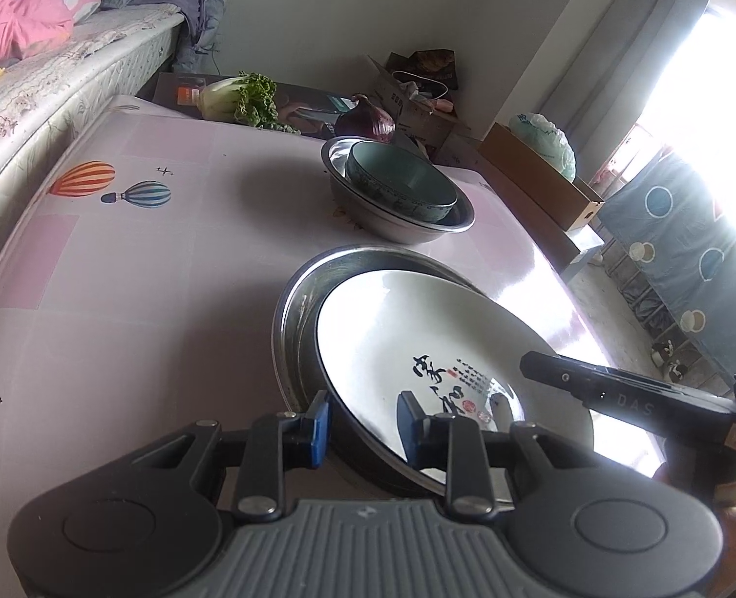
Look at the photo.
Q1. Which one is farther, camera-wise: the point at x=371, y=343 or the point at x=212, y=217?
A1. The point at x=212, y=217 lies farther out.

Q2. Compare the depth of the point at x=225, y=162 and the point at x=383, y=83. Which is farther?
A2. Farther: the point at x=383, y=83

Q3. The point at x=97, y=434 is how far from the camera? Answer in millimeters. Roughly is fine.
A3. Depth: 139 mm.

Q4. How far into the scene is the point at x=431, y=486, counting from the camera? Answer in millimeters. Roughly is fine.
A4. 127 mm, roughly.

